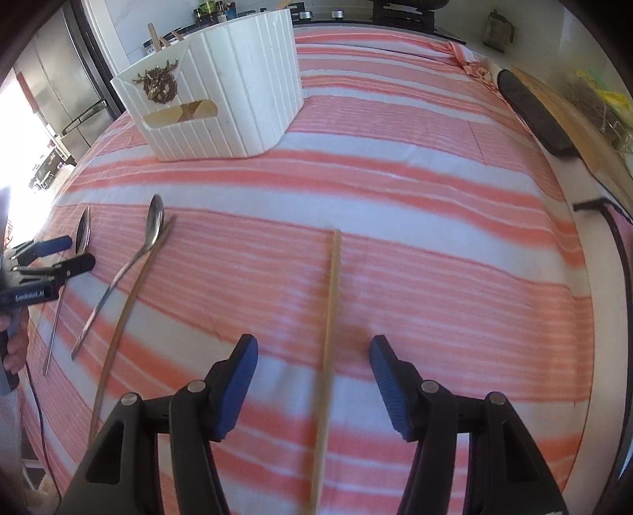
Input: Find out if the spot at (x=326, y=90) is farther than 20 inches from the camera
Reply YES or NO.
Output: NO.
Input: What is the direct line distance between the spot at (x=273, y=350) and the spot at (x=147, y=96) (inches)? Don't use digits.
Output: Nine inches.
Input: Which one is deeper in the image, the spot at (x=323, y=224) or the spot at (x=273, y=350)?
Output: The spot at (x=323, y=224).
Input: Could you check which is nearer to the camera, the spot at (x=279, y=466) or the spot at (x=147, y=96)?
Output: The spot at (x=279, y=466).
Input: Check: the spot at (x=169, y=111) nearer than 4 inches to camera? Reply YES or NO.
Output: NO.
